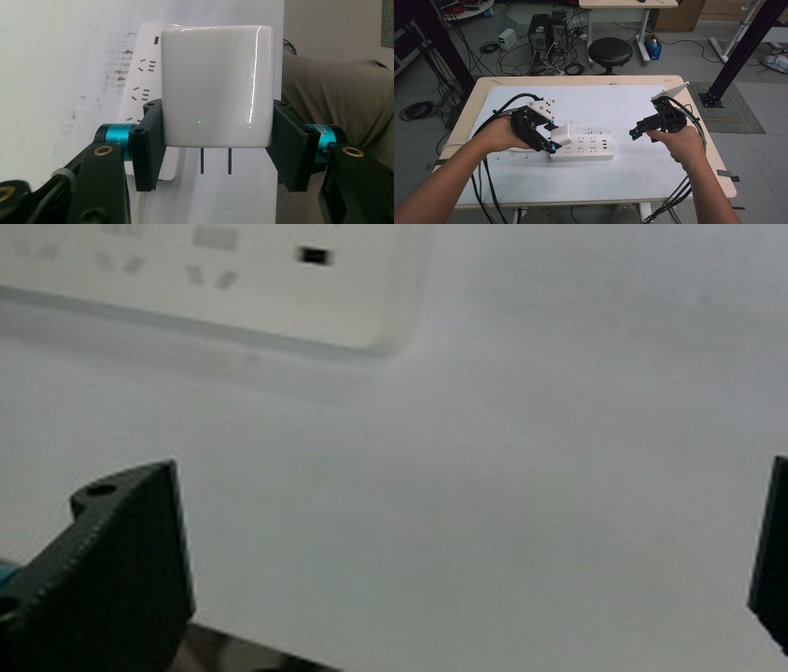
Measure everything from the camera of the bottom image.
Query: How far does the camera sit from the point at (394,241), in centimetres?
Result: Somewhere near 24 centimetres.
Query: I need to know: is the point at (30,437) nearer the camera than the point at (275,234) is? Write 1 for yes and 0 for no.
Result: 0
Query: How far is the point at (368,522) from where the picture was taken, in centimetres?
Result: Estimated at 28 centimetres.
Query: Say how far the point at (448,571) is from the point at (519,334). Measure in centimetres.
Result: Around 9 centimetres.
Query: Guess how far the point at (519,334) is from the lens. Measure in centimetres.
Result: That's 26 centimetres.
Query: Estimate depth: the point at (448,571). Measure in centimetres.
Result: I'd estimate 27 centimetres.
